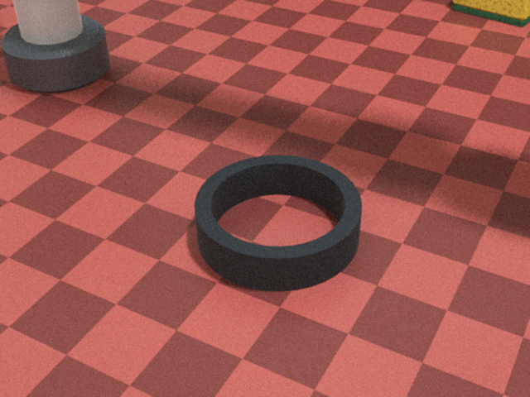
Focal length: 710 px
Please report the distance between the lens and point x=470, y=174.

45.9 centimetres

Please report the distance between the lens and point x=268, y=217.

42.8 centimetres

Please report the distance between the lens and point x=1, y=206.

44.0 centimetres

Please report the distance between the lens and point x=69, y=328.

35.9 centimetres

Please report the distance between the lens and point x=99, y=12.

67.7 centimetres

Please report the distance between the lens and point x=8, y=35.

55.6 centimetres

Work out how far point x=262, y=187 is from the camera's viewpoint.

44.0 centimetres

